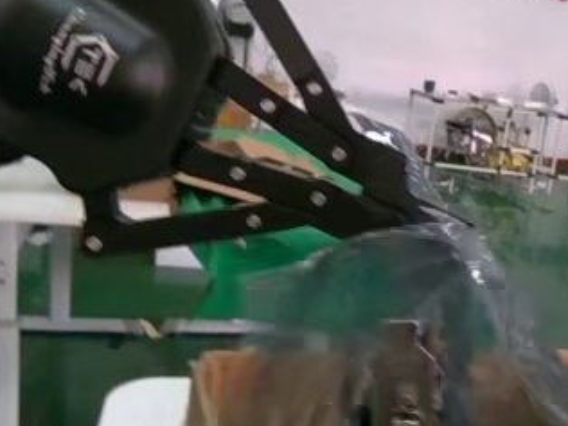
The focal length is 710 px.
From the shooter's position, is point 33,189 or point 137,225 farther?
point 33,189

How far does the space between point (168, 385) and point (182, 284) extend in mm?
2279

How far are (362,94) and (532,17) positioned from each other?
5.445 feet

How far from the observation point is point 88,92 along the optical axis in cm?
22.5

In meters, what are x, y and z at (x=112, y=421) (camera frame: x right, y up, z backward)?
(-0.163, -0.201, -0.712)

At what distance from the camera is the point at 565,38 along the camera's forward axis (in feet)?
19.595

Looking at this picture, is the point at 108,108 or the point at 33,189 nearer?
the point at 108,108

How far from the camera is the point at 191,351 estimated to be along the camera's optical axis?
247.6 centimetres

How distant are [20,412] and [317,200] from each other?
201.6 centimetres

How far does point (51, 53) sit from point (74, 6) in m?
0.016

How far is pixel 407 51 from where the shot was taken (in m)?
6.025

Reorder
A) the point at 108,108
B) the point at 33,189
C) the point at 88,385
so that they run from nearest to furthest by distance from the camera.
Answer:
the point at 108,108 → the point at 33,189 → the point at 88,385

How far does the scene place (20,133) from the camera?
0.233m

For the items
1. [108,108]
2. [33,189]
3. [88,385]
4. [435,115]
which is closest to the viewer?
[108,108]

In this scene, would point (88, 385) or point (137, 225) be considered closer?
point (137, 225)

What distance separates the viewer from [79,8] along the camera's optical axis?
223 millimetres

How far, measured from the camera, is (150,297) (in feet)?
9.447

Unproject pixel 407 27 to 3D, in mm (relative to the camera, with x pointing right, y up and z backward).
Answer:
(1061, 1597, -5984)

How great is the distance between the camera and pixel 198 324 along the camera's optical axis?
2674mm

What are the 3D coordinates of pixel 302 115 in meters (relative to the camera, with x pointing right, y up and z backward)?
(0.006, 0.031, -0.227)

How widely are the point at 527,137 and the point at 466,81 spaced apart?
2.434 feet

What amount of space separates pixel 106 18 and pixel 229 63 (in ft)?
0.126

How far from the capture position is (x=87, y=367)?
230.3 centimetres
